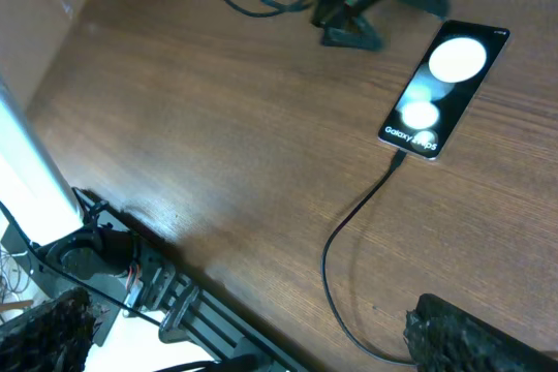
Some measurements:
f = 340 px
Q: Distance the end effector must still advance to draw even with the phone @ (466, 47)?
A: 344 mm.
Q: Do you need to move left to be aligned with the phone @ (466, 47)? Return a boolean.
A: False
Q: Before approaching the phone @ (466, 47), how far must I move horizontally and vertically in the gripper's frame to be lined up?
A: Right: 241 mm and up: 57 mm.
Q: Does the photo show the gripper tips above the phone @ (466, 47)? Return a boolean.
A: False.
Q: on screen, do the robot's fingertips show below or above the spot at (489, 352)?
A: Above.
